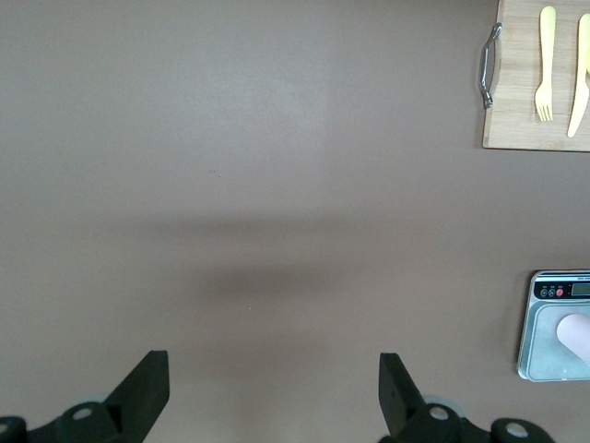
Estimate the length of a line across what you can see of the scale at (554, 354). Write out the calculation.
True size ≈ 19.6 cm
Opposite edges: (554, 270), (554, 380)
Apparent size = 380 - 270 = 110 px
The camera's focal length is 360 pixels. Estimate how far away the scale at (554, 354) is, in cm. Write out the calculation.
Depth = focal length × true size / apparent size = 360 × 19.6 / 110 = 64.1 cm
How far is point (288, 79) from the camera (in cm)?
51.0
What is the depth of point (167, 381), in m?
0.153
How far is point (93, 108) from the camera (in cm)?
49.2
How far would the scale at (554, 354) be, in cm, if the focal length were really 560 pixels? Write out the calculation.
Depth = focal length × true size / apparent size = 560 × 19.6 / 110 = 99.8 cm
